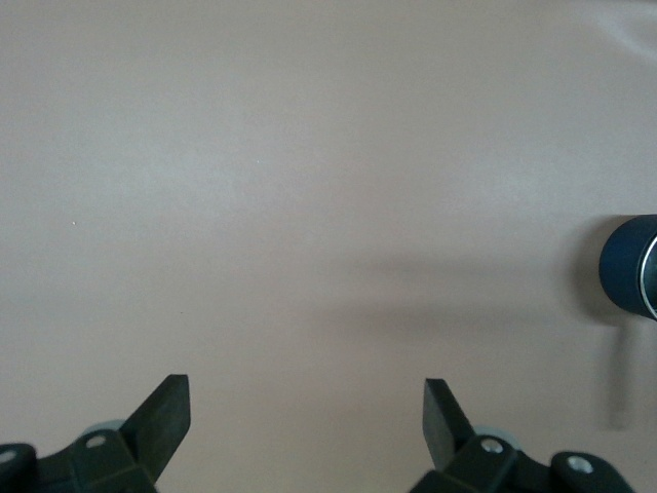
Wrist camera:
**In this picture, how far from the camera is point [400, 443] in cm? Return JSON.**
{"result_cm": 64.0}

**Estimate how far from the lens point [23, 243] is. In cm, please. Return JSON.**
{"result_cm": 59.3}

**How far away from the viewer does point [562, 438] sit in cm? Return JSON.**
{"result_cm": 65.0}

